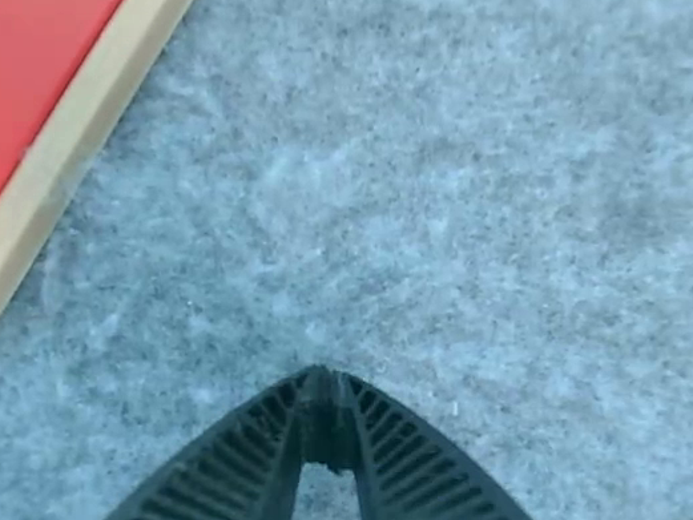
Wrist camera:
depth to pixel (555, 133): 0.14 meters
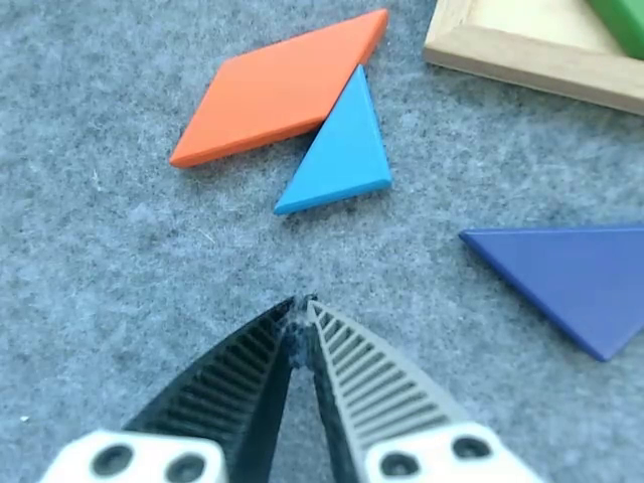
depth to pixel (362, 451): 0.07 meters
